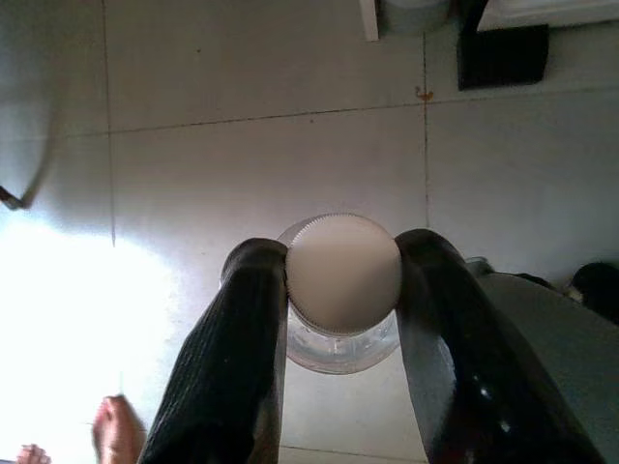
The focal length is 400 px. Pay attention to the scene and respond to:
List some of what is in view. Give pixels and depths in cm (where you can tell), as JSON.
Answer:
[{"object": "tiled floor", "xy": [241, 164], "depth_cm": 67.6}, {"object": "white ribbed cap", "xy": [343, 273], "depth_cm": 8.9}, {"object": "clear bottle", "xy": [340, 338]}]

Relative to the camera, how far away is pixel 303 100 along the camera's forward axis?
0.64 m

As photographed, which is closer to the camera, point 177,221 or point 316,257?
point 316,257

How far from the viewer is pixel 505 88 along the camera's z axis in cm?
57.3

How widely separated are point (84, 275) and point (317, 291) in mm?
821

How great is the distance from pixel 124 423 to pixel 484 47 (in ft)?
2.91

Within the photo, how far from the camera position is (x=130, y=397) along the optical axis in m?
0.76

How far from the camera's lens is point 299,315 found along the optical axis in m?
0.09

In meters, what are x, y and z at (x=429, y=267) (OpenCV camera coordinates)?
(0.024, 0.007, 0.079)

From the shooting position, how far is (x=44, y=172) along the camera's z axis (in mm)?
789

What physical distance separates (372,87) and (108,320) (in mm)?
649

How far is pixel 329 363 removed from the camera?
11.2 cm

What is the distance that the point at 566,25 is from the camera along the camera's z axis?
0.55 metres

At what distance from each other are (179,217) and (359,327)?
0.68 metres

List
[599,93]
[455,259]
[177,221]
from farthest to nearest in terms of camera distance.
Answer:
[177,221] → [599,93] → [455,259]

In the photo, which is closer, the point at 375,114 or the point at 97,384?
the point at 375,114

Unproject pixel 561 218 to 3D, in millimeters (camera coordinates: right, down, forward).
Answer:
(359, -16, 564)

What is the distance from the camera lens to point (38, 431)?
0.82 m
